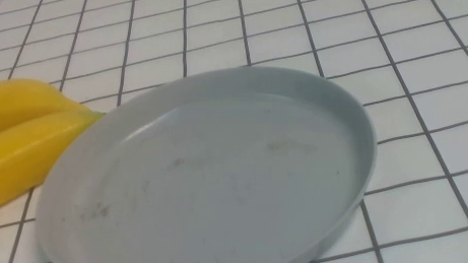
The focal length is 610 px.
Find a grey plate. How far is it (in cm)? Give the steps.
Position in the image: (208, 184)
Edge pixels: (39, 240), (375, 137)
Apparent size = √((375 − 39)² + (240 − 137)²) = 351 px
Physical size ≈ 18.8 cm
Distance = focal length × physical size / apparent size = 610 × 18.8 / 351 = 32.7 cm
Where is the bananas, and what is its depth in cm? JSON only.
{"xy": [20, 139], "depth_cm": 37.5}
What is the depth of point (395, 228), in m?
0.31
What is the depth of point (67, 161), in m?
0.37
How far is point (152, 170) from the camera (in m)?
0.38
